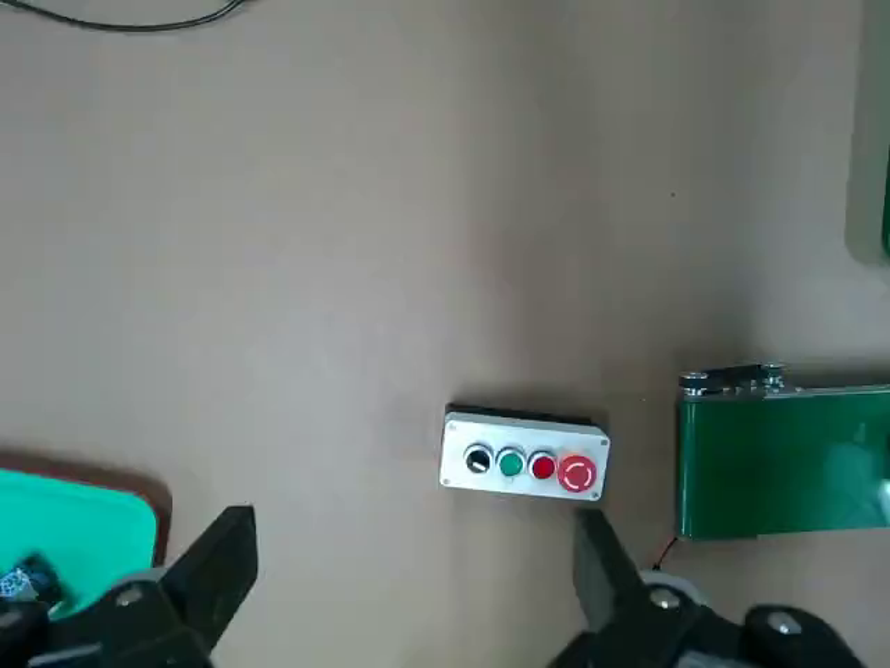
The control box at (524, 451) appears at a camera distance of 552 mm.
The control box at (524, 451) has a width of 80 mm.
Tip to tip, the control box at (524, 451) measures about 169 mm.
